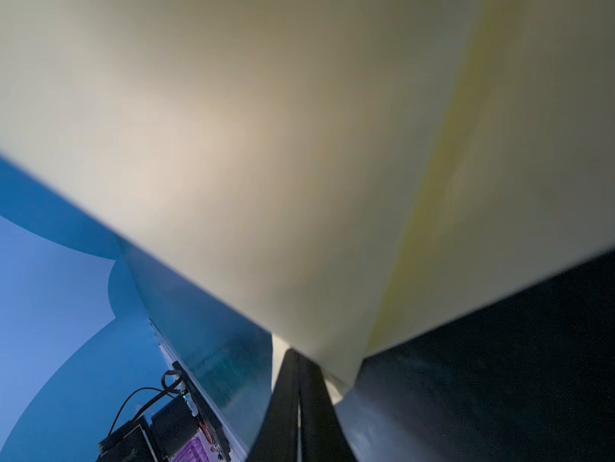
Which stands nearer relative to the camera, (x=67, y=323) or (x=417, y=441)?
(x=417, y=441)

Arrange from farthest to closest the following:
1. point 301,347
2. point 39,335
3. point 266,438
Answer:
point 39,335 > point 301,347 > point 266,438

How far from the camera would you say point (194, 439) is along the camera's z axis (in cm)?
40.8

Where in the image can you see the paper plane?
[244, 160]

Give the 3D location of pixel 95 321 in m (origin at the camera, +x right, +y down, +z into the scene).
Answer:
(-0.492, 0.195, 0.586)

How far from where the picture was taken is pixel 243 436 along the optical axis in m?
0.27

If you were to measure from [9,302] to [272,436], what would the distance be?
2.375 feet

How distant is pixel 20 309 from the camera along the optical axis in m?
0.50

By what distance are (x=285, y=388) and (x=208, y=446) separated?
45.2 cm

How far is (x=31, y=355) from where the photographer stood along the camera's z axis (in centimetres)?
51.8

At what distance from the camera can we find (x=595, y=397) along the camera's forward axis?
0.145ft

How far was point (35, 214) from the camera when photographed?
1.634 ft

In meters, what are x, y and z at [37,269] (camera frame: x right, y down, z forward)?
(-0.559, 0.075, 0.510)

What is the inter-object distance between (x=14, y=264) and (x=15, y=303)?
2.87 inches

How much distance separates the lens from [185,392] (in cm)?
44.0

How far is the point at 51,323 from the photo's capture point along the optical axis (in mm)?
533

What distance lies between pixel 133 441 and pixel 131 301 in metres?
0.34

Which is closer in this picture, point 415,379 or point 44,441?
point 415,379
